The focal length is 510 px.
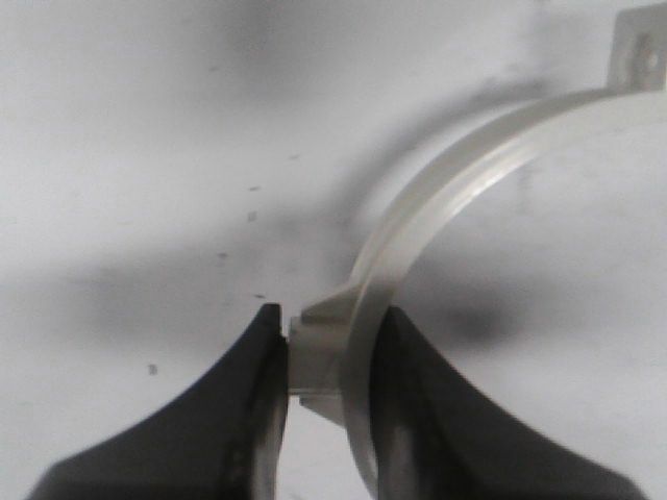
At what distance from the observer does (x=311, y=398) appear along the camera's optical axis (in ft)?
0.393

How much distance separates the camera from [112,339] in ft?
0.482

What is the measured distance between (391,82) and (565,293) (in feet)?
0.269

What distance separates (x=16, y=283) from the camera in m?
0.140

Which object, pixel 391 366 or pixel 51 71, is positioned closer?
pixel 391 366

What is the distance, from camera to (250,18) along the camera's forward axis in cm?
12.6

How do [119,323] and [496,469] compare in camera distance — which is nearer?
[496,469]

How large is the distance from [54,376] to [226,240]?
0.213 feet

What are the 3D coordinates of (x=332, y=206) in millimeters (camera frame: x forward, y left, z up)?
(141, 0, 6)

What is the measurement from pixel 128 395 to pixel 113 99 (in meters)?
0.085

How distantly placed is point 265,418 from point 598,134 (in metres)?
0.087

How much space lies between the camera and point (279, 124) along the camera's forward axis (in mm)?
133

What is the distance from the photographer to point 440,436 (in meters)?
0.071

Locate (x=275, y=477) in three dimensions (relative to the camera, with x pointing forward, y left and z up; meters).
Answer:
(0.101, 0.012, -0.049)

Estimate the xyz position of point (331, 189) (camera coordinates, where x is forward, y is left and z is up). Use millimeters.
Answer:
(140, 1, 10)

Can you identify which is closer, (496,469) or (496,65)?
(496,469)

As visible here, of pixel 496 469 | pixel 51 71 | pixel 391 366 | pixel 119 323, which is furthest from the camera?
pixel 119 323

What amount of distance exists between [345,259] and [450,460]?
3.25 inches

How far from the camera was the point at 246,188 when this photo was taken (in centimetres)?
13.8

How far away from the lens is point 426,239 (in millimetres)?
111

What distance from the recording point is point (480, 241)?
14.8 cm

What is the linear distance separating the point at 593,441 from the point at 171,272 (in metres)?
0.146

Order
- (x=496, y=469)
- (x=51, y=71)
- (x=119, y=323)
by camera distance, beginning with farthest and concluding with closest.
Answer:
(x=119, y=323) → (x=51, y=71) → (x=496, y=469)
